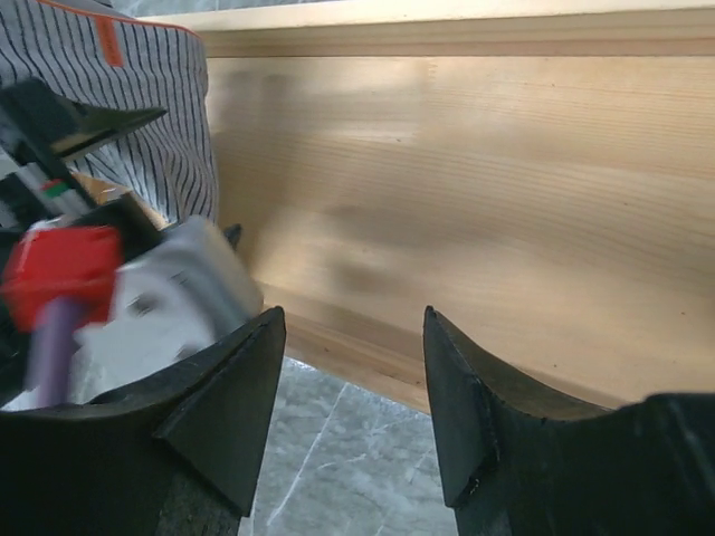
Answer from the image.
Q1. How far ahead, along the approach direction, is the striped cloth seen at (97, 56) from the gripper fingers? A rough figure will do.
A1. Estimated 7 inches.

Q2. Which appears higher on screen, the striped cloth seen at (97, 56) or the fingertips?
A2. The striped cloth seen at (97, 56) is higher in the picture.

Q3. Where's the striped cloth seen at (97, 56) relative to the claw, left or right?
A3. Should be left.

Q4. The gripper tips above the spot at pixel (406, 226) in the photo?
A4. No.

